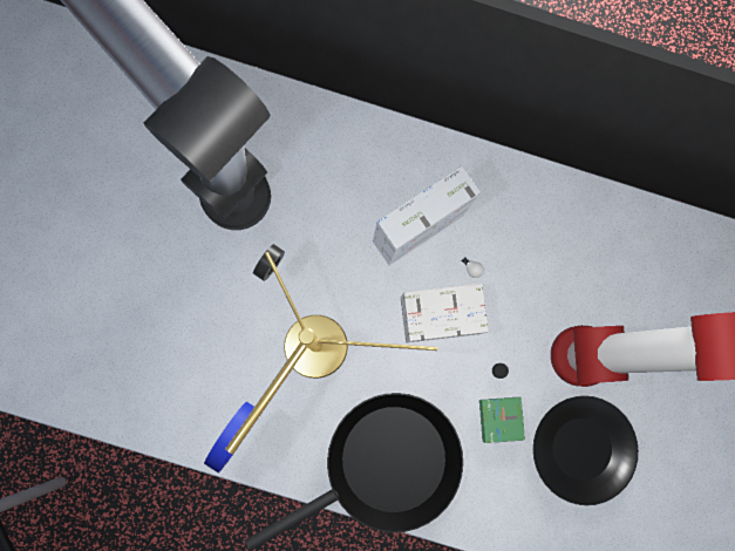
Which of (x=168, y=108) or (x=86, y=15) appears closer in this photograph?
(x=168, y=108)

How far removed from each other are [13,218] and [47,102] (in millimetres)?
226

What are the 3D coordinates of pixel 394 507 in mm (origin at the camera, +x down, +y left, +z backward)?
(415, -49, -1351)

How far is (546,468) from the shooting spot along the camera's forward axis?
135.8 centimetres

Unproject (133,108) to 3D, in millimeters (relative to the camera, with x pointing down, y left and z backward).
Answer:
(-313, 439, -1433)

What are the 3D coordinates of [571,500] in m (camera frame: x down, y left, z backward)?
(0.403, -0.367, -1.344)

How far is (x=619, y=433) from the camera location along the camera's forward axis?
4.504 feet

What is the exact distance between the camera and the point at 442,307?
1312 mm

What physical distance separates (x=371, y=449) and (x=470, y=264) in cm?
38.3

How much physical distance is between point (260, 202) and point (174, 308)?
0.821 ft

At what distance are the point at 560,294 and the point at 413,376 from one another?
320 mm

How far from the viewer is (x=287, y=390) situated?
4.512ft

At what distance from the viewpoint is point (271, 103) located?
1443 millimetres

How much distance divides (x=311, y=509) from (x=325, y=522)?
0.820 m

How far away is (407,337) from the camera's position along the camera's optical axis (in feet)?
4.414

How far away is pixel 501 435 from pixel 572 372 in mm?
174

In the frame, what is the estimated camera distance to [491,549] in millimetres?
1351

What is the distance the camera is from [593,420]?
1.382 metres

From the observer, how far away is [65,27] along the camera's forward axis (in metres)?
1.448
